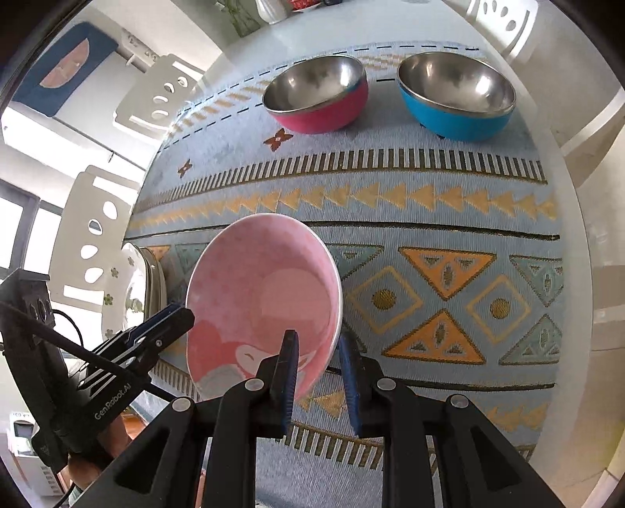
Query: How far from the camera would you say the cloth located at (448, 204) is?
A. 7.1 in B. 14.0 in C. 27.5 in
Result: A.
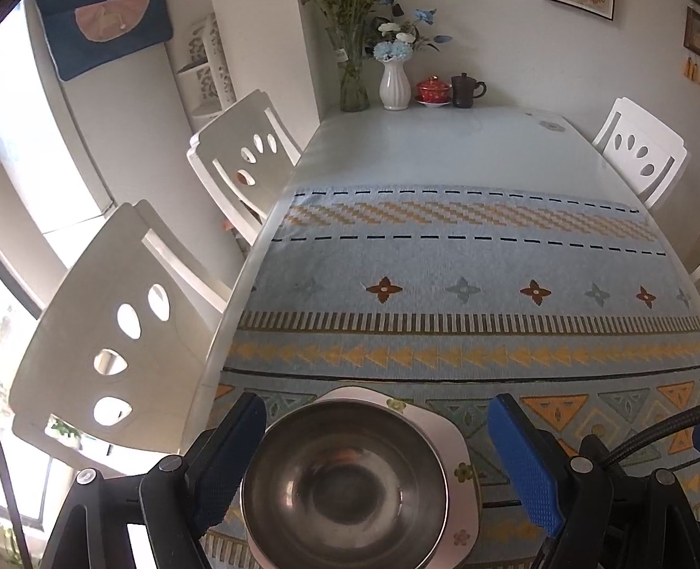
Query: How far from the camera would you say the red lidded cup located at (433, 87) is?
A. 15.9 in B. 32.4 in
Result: B.
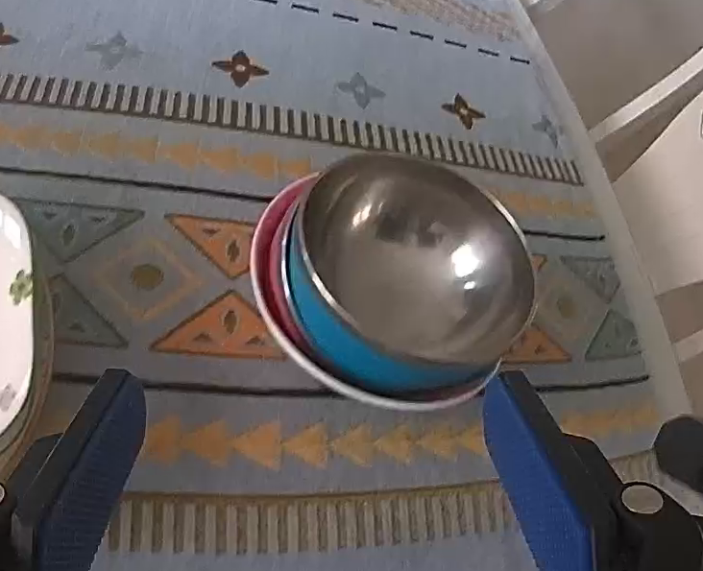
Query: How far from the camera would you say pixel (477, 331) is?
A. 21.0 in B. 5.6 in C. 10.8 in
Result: C.
